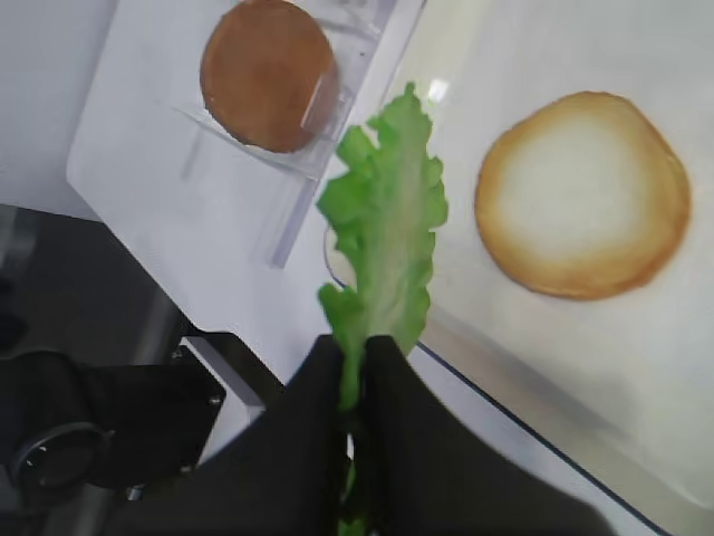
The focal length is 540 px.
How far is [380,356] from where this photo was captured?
0.105 metres

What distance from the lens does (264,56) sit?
0.342m

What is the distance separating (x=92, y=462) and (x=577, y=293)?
34.5cm

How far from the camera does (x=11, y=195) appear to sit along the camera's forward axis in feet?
2.300

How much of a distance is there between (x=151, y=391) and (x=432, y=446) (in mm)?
419

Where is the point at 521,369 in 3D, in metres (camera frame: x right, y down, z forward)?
(0.081, 0.059, 0.274)

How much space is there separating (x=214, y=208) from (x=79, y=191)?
29.7 centimetres

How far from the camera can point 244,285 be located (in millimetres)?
437

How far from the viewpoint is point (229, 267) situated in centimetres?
45.4

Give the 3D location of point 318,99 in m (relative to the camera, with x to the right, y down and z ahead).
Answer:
(-0.028, -0.102, 0.369)

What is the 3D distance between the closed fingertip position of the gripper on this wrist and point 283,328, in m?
0.284

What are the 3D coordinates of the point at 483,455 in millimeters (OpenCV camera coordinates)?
(16, 27, 72)

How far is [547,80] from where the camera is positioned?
0.935 ft

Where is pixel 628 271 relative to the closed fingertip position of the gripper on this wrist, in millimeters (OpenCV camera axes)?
(114, -16, 109)

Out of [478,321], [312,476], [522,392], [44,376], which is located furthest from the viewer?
[44,376]

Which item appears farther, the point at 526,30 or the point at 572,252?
the point at 526,30

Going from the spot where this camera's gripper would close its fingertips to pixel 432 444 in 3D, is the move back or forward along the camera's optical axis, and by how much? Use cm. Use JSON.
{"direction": "back", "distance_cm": 4.8}

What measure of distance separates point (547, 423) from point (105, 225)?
0.551 meters

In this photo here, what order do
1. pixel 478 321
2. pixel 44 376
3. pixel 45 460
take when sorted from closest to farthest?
pixel 478 321 < pixel 45 460 < pixel 44 376

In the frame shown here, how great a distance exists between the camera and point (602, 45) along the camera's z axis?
26.8 cm

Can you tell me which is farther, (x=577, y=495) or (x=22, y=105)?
(x=22, y=105)

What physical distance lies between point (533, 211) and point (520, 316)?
55mm

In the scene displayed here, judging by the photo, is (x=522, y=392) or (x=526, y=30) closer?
(x=522, y=392)

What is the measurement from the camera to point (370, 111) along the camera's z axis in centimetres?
37.0

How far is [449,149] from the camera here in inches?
12.63

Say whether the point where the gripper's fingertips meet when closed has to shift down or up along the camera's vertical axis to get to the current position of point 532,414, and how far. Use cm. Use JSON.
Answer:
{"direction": "down", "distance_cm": 5.4}

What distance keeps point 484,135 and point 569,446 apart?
0.542 feet
